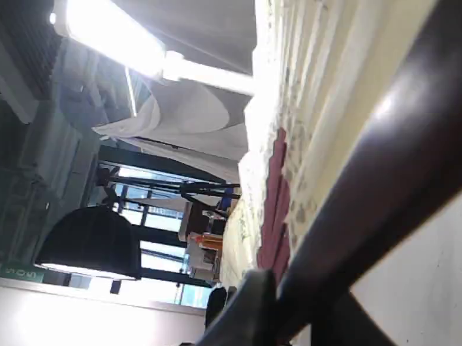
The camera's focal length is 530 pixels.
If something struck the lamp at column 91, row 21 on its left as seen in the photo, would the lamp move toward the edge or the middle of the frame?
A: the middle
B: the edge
A
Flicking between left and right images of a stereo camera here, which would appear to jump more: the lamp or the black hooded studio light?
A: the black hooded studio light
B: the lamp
B
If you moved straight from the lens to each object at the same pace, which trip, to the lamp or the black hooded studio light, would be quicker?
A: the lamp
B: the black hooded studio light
A
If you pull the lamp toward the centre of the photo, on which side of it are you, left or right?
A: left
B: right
B
